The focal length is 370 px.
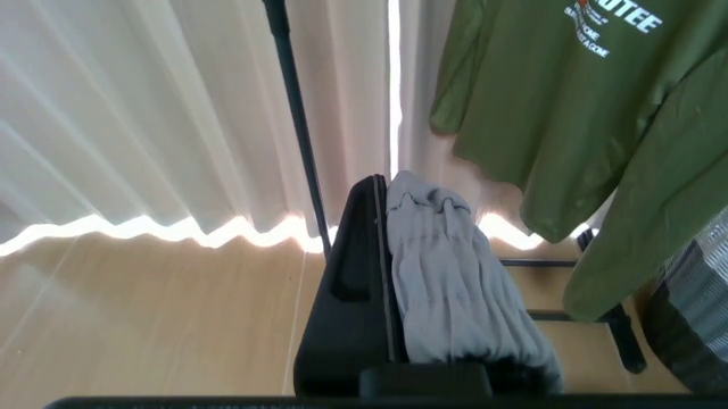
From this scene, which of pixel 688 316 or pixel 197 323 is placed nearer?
pixel 688 316

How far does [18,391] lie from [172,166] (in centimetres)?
75.3

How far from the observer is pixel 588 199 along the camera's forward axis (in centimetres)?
61.2

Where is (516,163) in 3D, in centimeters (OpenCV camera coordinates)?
(30.1, -8.3, 70.2)

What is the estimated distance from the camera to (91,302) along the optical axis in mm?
1194

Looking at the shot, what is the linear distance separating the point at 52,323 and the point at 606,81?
5.055ft

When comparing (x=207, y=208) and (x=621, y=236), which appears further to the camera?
(x=207, y=208)

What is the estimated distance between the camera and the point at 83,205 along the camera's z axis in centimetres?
122.9

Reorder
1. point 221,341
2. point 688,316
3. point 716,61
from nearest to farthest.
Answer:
point 716,61 < point 688,316 < point 221,341

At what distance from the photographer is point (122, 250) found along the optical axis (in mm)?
1305

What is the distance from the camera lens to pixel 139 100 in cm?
87.7

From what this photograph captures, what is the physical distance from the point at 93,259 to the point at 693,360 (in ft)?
5.67

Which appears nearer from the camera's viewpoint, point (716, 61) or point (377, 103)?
point (716, 61)

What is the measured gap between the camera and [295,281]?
3.827ft

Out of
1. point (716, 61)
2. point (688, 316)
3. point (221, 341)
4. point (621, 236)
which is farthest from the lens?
point (221, 341)

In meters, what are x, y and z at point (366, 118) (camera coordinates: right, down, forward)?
(0.020, -0.204, 0.861)

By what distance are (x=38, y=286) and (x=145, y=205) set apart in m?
0.48

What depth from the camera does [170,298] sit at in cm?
117.6

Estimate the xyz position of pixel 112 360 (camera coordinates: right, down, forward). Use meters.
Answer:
(-0.709, 0.445, 1.070)

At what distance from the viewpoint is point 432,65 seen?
2.415 ft

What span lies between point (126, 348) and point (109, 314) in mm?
147

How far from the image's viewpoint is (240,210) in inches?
49.16

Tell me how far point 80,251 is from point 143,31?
3.105 feet
